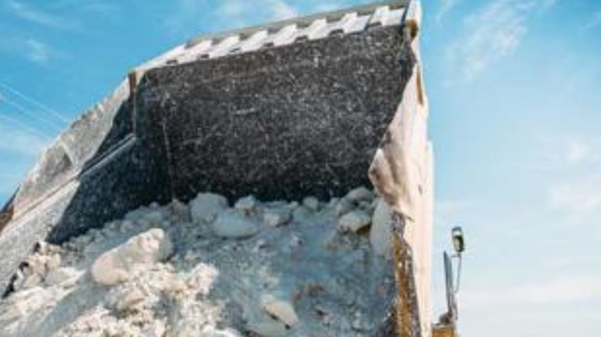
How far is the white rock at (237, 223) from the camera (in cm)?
379.1
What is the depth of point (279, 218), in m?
3.80
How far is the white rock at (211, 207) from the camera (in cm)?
416.4
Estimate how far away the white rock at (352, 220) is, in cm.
345.9
